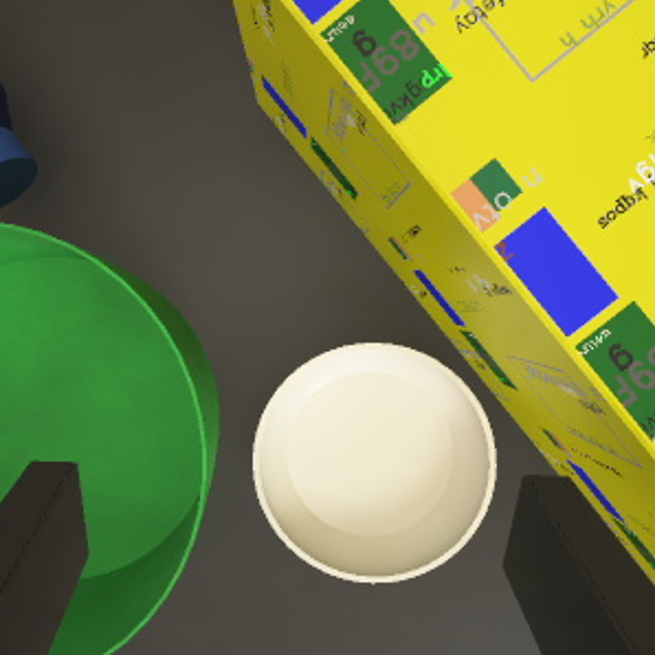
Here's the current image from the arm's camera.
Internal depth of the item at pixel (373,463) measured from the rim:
12 millimetres
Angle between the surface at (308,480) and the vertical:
90°
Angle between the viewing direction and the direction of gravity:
4°
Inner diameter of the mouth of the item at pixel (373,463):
79 millimetres
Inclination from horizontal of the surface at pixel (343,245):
0°
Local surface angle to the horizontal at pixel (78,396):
0°
